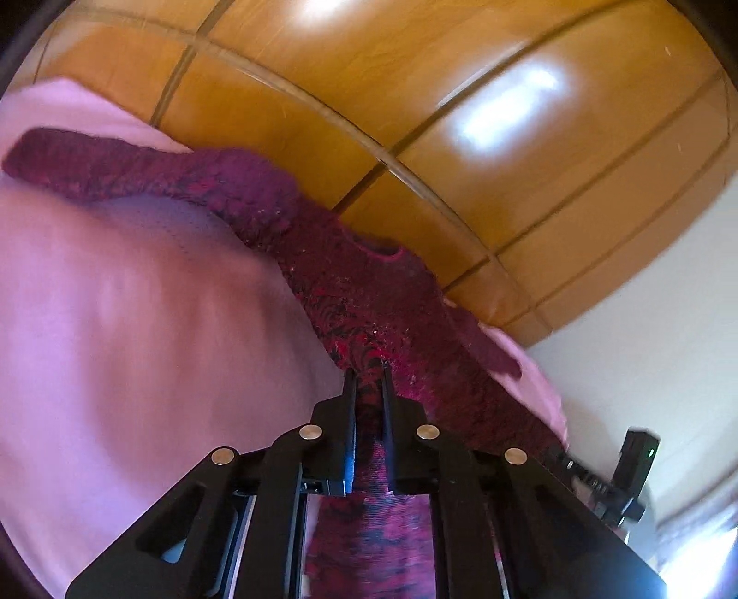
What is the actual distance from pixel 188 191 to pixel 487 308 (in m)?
0.915

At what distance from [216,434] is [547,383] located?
119.5cm

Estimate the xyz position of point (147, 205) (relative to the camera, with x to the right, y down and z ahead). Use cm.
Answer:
(-21.8, -10.0, 20.3)

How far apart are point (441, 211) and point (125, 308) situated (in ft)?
1.983

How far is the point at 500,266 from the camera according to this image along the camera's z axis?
2.485 ft

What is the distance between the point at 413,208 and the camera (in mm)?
586

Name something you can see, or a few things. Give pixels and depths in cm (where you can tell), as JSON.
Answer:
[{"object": "white wall", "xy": [668, 323]}, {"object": "pink bedsheet", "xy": [138, 323], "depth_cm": 15.6}, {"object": "glossy wooden wardrobe", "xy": [461, 115], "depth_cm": 43.0}]

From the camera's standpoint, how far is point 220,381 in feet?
0.614

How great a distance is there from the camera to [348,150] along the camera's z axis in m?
0.463

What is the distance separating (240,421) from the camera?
0.180 metres

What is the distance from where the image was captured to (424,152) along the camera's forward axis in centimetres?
49.0

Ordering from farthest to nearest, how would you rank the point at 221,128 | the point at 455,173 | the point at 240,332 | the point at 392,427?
the point at 455,173
the point at 221,128
the point at 240,332
the point at 392,427

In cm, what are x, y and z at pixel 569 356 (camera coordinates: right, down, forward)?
(94.9, 23.2, 108.9)

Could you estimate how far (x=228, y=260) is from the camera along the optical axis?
25.3 centimetres

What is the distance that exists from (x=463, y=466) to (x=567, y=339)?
1.406 metres

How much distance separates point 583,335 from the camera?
1.054m

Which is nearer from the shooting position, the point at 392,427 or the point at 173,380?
the point at 392,427

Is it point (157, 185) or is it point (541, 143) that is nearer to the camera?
point (157, 185)
